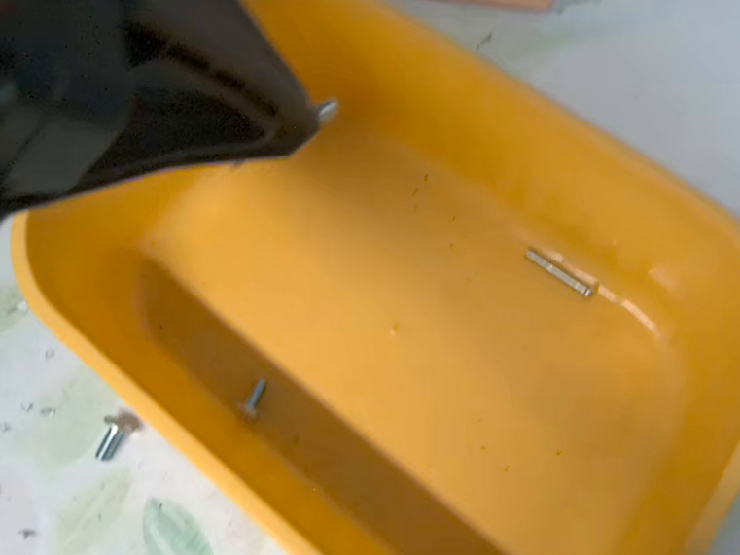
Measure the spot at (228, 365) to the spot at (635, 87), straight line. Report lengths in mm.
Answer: Around 234 mm.
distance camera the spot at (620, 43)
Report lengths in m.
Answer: Around 0.336 m.
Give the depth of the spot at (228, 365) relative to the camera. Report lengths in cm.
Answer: Around 27.7 cm.
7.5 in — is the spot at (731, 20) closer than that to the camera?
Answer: No.
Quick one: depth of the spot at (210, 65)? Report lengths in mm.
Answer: Around 125 mm.
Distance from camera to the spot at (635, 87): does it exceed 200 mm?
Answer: Yes.
